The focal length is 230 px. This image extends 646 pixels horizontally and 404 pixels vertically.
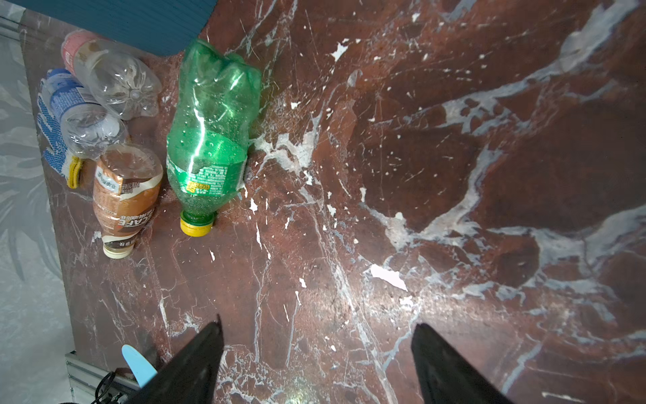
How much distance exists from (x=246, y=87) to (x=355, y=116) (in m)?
0.08

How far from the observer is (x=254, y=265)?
226 millimetres

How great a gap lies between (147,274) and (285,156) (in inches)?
11.08

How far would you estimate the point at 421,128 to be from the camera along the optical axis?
0.482ft

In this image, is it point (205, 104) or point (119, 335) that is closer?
point (205, 104)

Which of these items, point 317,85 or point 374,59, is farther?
point 317,85

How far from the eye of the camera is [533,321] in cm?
12.8

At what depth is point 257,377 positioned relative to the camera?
0.24 m

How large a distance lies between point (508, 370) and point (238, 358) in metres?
0.24

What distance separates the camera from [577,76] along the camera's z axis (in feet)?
0.37

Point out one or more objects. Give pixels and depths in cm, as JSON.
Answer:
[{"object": "green bottle", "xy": [209, 133], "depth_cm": 16.4}]

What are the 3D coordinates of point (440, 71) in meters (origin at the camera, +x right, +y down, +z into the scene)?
(0.077, -0.076, 0.140)

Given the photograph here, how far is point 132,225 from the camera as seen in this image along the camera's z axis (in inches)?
10.81

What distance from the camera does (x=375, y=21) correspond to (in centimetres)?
15.5

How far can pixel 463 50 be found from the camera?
0.13 meters

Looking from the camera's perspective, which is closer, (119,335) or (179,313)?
(179,313)

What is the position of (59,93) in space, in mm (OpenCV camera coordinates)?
(-320, -130, 285)

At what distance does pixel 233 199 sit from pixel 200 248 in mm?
79
